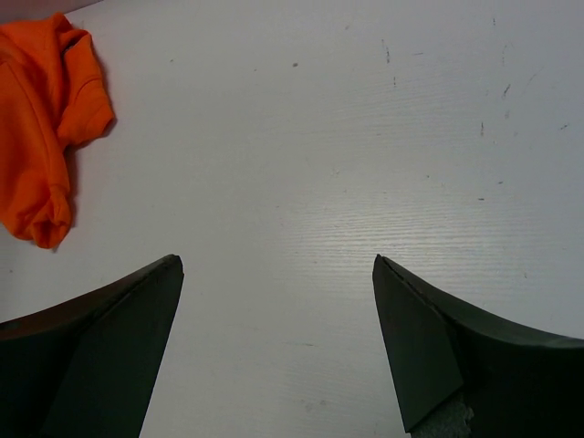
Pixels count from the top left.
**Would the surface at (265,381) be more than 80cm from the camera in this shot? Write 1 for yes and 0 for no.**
0

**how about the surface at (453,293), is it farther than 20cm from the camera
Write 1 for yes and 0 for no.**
1

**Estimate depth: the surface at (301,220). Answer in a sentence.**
The photo places the surface at (301,220) at a depth of 38.3cm.

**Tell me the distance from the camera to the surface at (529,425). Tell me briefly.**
The depth of the surface at (529,425) is 5.7cm.

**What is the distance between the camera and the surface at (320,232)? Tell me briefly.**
The depth at the surface at (320,232) is 37.1cm.

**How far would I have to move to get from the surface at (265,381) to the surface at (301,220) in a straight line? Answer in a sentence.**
Measured in 3D, the distance from the surface at (265,381) to the surface at (301,220) is 16.8cm.

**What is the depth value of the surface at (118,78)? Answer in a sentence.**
Judging by eye, the surface at (118,78) is 56.1cm from the camera.

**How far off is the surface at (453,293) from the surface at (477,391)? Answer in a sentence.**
The real-world distance between the surface at (477,391) and the surface at (453,293) is approximately 26.6cm.

